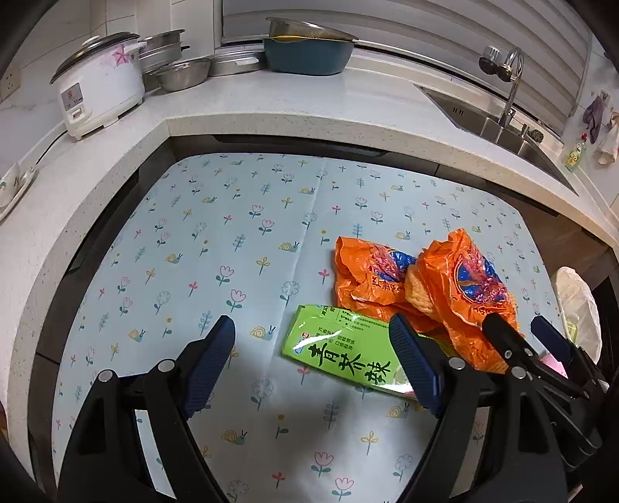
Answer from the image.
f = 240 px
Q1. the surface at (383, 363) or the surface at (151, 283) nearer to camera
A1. The surface at (383, 363).

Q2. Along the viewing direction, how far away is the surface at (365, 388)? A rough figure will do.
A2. Approximately 17 cm.

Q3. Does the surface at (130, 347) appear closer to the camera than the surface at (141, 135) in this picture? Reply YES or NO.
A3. YES.

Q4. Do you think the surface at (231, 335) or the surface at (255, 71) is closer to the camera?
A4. The surface at (231, 335).

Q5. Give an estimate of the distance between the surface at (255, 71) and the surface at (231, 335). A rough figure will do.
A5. Approximately 73 cm.

